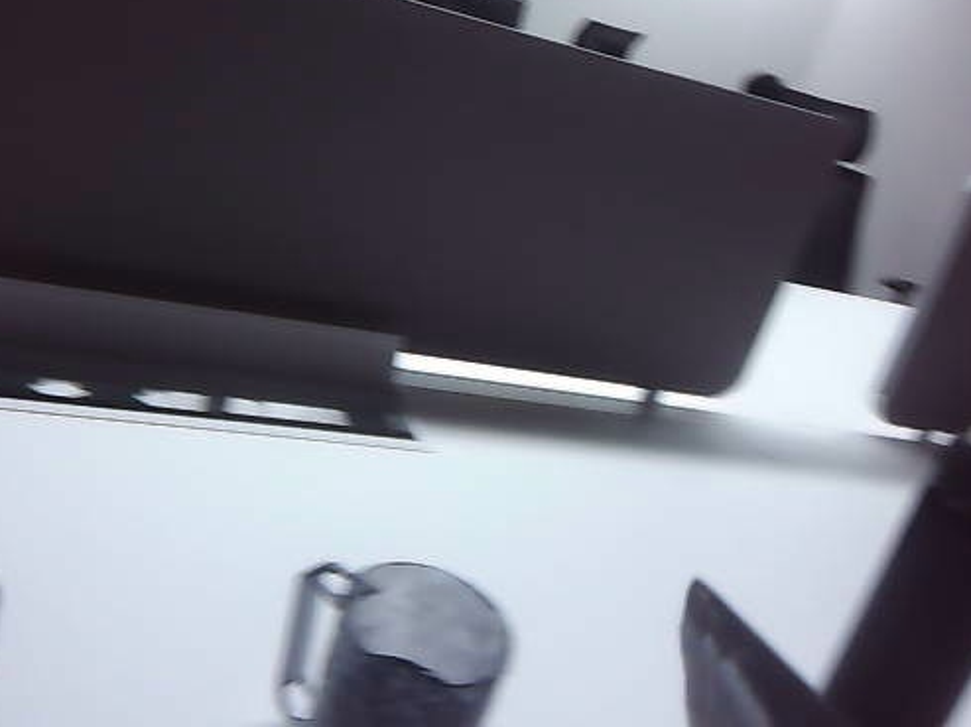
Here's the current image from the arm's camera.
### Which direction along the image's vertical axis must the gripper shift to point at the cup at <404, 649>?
down

